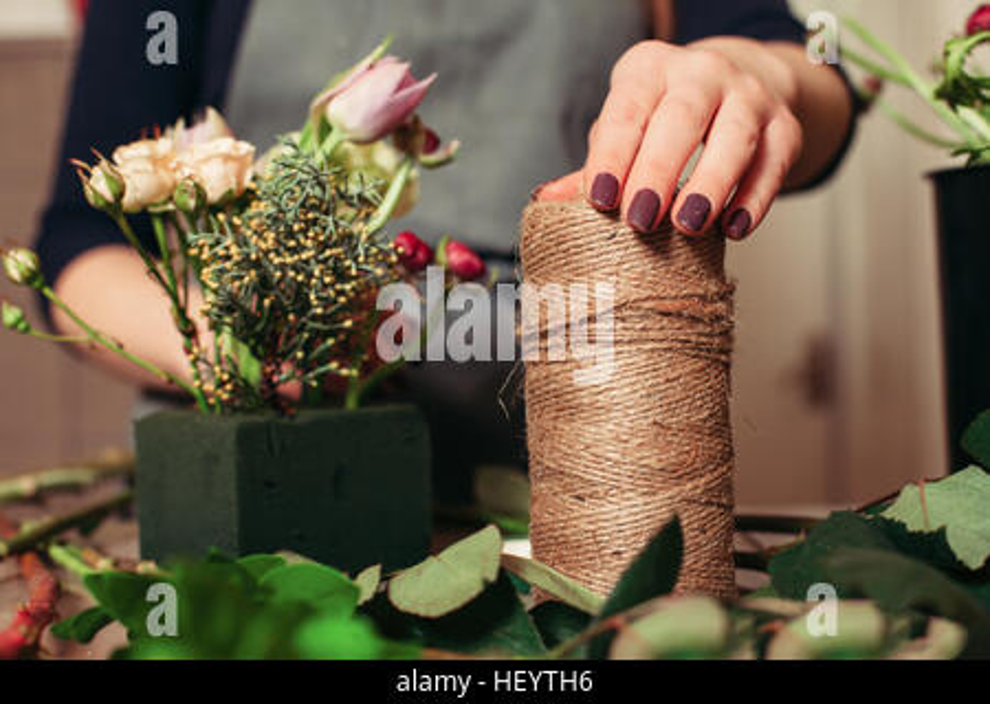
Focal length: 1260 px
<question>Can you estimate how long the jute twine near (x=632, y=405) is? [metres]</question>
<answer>I'd guess 0.171 m.</answer>
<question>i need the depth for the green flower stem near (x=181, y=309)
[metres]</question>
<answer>The depth is 0.614 m.</answer>
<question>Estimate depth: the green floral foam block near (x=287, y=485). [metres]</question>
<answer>Looks like 0.625 m.</answer>
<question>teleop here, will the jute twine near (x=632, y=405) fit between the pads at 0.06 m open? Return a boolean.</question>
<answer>False</answer>
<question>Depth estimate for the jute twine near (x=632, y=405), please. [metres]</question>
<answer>The camera is 0.558 m from the jute twine near (x=632, y=405).</answer>
